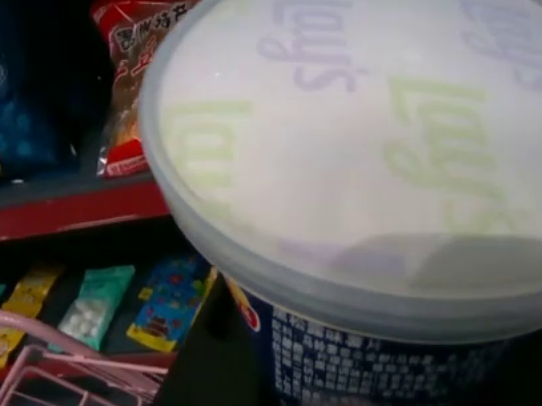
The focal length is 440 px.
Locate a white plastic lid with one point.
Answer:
(404, 136)

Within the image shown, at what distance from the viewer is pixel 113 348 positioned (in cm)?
94.5

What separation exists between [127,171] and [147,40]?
16.0 centimetres

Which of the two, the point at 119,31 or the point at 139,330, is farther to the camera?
the point at 139,330

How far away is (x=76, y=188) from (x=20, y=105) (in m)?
0.145

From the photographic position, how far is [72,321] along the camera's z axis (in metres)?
1.037

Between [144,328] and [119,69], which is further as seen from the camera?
[144,328]

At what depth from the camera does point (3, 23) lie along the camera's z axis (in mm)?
614

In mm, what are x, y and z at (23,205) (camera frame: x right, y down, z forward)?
(-311, 5, 587)

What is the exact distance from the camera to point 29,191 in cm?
61.0

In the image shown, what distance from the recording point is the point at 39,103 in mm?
635

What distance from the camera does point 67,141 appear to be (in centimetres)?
64.7

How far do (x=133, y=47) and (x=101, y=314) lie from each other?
26.64 inches

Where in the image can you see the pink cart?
[72, 404]

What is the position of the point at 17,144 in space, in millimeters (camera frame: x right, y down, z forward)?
(-324, -75, 604)

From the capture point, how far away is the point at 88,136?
2.235 feet

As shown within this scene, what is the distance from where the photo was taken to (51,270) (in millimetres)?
1163

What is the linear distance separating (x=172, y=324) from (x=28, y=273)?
513mm

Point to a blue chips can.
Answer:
(337, 364)
